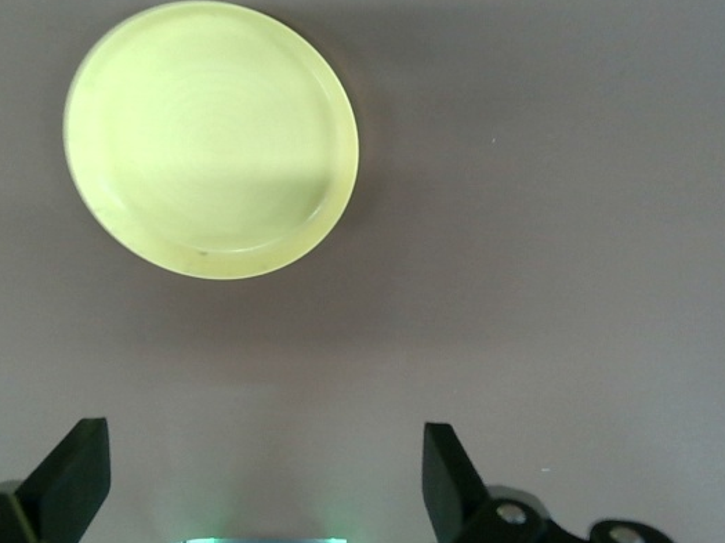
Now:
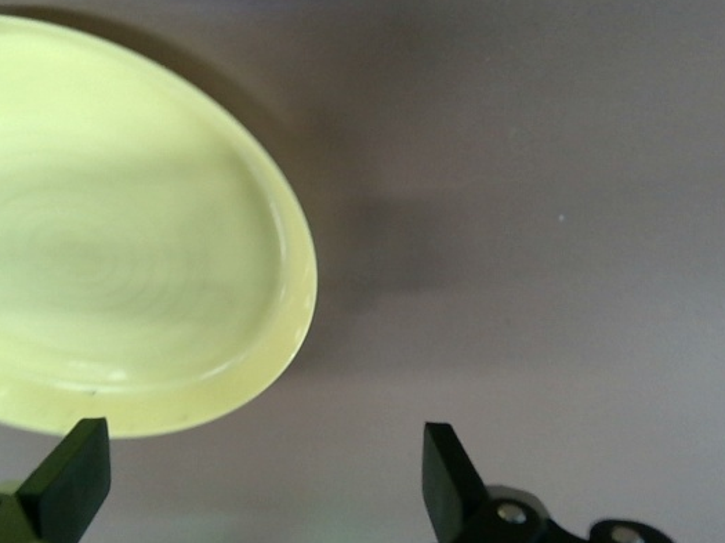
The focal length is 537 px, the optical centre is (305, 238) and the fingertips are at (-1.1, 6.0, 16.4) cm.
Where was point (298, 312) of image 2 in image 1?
[336, 205]
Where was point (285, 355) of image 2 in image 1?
[323, 231]
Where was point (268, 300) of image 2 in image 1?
[320, 195]
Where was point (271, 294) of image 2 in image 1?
[322, 192]
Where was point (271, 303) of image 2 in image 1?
[322, 200]
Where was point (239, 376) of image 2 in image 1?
[297, 241]
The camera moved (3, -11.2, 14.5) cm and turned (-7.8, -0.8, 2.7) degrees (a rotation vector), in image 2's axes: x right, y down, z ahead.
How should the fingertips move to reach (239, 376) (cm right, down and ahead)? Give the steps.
Same point in image 1: (297, 241)
Lens distortion: small
With the camera's turn undone = (297, 241) rotated by (7.8, 0.8, -2.7) degrees = (303, 168)
Shift in y = 168 - 376 = -208 px
Pixels from centre = 168 - 238 = -70 px
Depth = (focal length * move down - pixels from centre * move ahead) / shift = (537 * (-11.2) - (-70) * 14.5) / (-208) = (-6014.4 - (-1015)) / (-208) = -4999.4 / (-208) = 24.0 cm
Right of the camera = (x - centre x) * depth / focal length = (239 - 305) * 24.0 / 537 = -2.9 cm
Down from the camera = (y - centre y) * depth / focal length = (376 - 238) * 24.0 / 537 = 6.2 cm
From the fingertips = (right, down, depth) - fingertips = (-2.9, 6.2, 24.0) - (-1.1, 6.0, 16.4) = (-1.8, 0.2, 7.6) cm
Between the fingers? no
